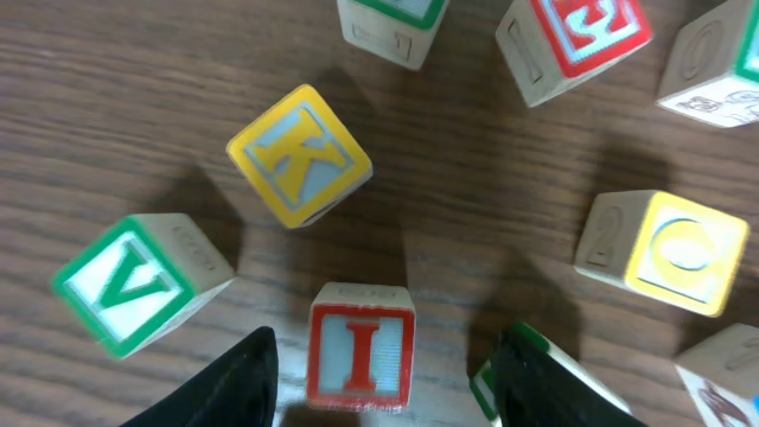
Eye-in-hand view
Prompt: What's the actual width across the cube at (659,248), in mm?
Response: About 29 mm, judging by the image.

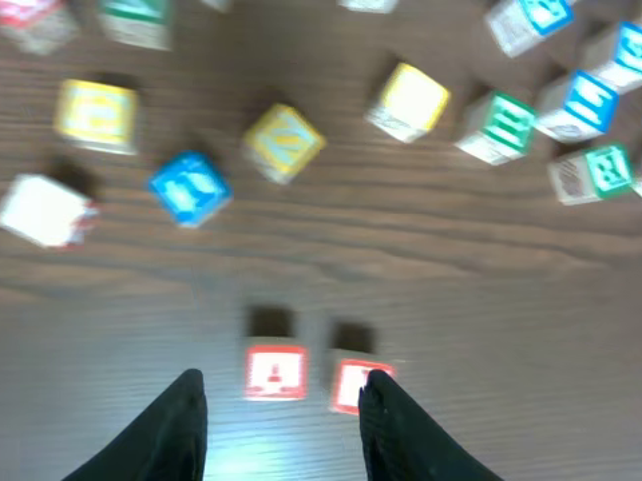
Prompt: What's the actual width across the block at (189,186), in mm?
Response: About 33 mm, judging by the image.

